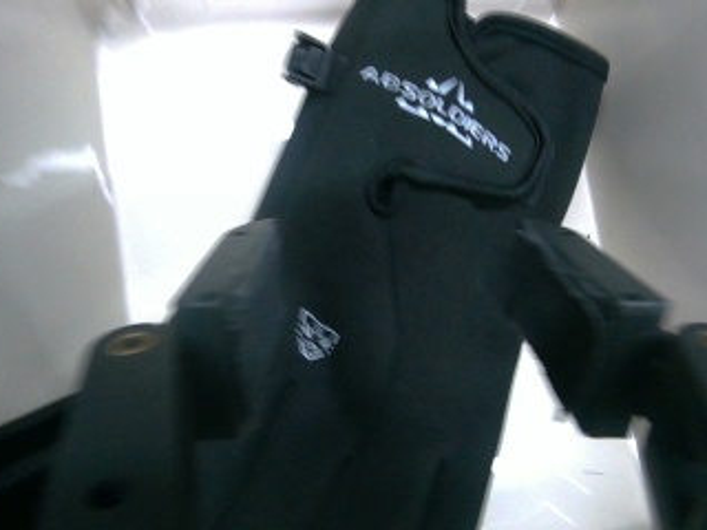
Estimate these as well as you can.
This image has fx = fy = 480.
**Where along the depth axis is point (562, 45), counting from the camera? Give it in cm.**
18.0cm

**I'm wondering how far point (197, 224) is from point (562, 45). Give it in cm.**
15.2cm

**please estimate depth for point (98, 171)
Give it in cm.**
17.1cm

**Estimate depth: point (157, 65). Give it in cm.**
17.6cm

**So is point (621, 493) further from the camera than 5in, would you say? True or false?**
true

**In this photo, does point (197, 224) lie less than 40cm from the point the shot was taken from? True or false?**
true

